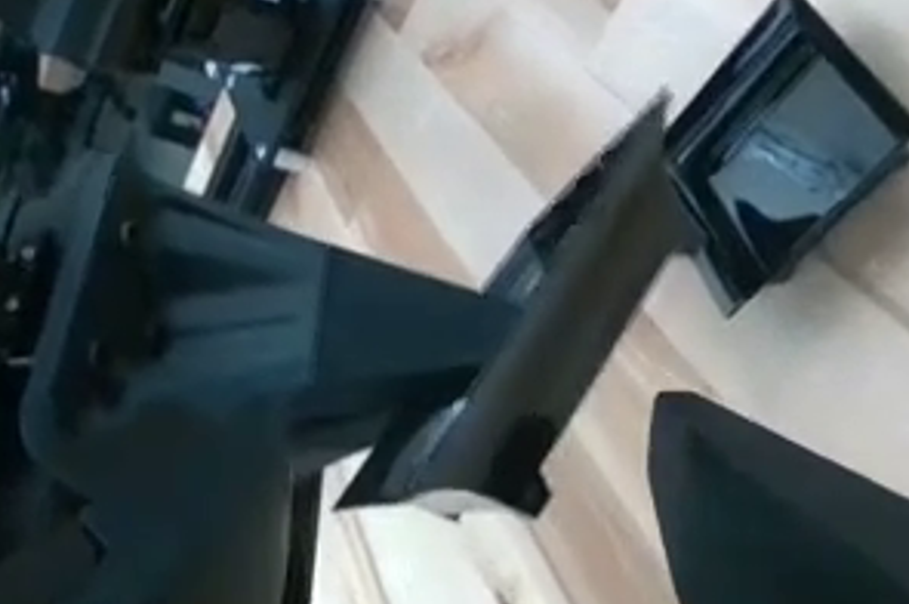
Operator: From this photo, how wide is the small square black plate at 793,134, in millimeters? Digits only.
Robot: 57
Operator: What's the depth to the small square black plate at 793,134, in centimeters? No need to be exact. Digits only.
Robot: 25
